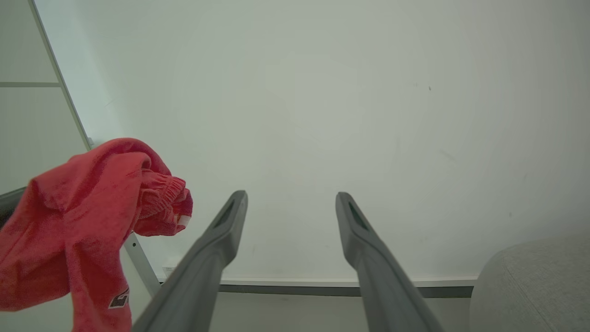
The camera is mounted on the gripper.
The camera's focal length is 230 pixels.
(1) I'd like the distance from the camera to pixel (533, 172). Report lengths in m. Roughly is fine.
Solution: approx. 0.49m
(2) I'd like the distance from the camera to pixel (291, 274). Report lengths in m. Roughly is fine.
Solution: approx. 0.82m
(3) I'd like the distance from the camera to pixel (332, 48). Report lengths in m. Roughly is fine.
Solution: approx. 0.53m
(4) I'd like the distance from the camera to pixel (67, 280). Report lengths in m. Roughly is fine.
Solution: approx. 0.17m
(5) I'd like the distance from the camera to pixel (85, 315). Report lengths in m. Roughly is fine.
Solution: approx. 0.16m
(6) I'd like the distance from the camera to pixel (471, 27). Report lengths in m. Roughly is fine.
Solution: approx. 0.44m
